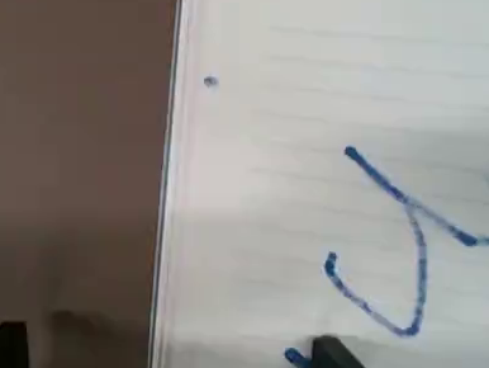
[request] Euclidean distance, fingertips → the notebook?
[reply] 7.8 cm
